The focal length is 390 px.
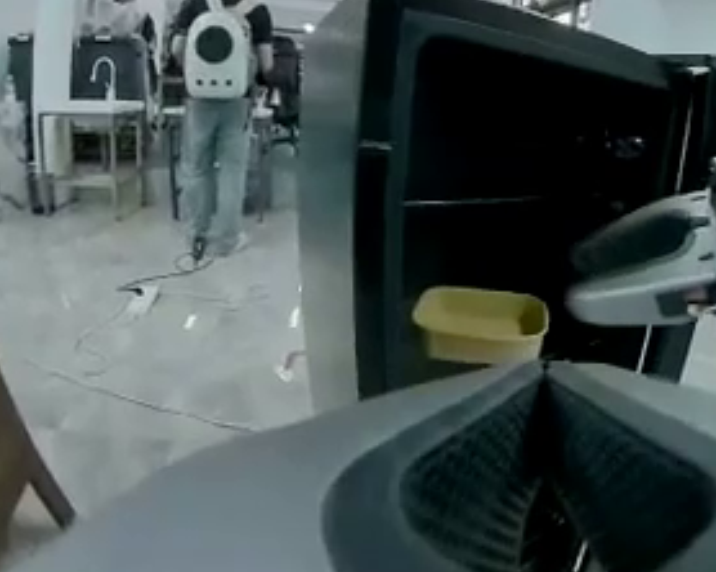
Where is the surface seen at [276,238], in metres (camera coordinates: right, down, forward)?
(-0.532, -0.296, 2.702)

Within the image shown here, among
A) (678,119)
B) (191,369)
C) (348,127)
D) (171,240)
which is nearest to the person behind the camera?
(348,127)

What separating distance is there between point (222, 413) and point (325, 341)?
1.072 metres

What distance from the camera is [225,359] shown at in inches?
63.76

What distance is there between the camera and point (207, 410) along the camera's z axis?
1383 mm

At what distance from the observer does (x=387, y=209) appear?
0.852 feet

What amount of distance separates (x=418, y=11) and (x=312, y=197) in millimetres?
246

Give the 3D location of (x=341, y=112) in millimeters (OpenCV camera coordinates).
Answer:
(-18, -121, 271)

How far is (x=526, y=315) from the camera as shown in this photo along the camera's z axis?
1.665 ft

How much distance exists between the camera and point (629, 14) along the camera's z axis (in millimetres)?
2690

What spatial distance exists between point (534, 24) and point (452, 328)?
362mm

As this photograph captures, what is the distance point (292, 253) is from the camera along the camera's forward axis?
2.491 metres

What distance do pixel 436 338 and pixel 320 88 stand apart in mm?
305

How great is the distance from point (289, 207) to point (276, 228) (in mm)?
475

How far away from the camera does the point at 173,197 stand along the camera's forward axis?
110.41 inches

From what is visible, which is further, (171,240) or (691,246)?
(171,240)

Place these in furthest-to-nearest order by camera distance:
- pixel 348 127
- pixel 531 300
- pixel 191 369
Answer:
pixel 191 369 → pixel 531 300 → pixel 348 127

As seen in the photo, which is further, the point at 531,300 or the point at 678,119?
the point at 531,300

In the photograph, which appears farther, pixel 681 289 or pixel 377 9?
pixel 377 9

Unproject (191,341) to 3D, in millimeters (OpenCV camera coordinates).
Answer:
(-670, 234, 1705)

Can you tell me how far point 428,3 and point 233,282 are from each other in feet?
6.803

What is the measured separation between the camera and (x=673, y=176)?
327 millimetres

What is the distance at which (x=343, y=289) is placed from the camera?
31.7 cm
